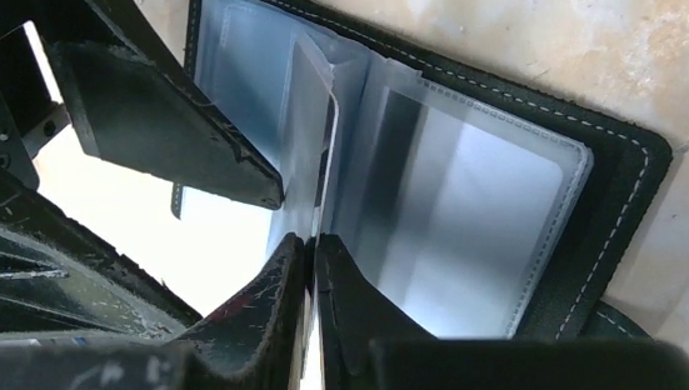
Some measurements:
Measured from the camera, the farther of the spot at pixel (x=134, y=313) and the spot at pixel (x=294, y=229) is the spot at pixel (x=294, y=229).
The spot at pixel (x=609, y=334) lies at roughly 4.9 inches from the camera.
As the crow flies, the spot at pixel (x=294, y=229) to the spot at pixel (x=134, y=313) is 2.2 inches.
The z-distance from the camera to the spot at pixel (x=58, y=260) is 4.7 inches.
The distance from the camera to the spot at pixel (x=94, y=224) is 12.2 inches.
